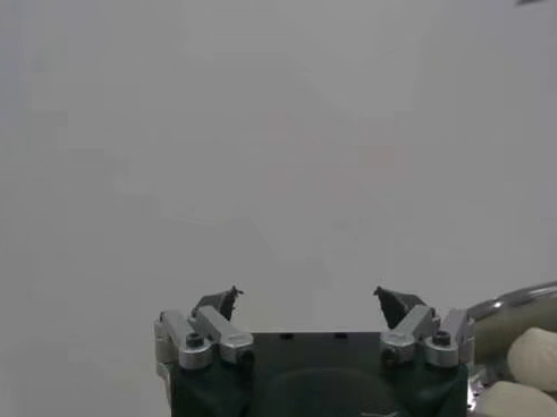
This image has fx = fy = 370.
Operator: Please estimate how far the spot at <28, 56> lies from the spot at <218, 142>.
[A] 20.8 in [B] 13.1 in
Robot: B
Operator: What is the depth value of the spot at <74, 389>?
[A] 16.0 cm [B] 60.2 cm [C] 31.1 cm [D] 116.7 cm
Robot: B
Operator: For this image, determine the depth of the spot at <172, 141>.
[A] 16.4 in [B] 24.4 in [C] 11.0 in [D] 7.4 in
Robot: B
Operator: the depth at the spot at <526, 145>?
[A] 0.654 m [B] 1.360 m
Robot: A
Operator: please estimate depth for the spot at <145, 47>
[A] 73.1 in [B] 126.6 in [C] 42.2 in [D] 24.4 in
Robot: D
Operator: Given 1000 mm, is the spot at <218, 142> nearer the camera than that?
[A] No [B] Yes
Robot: B
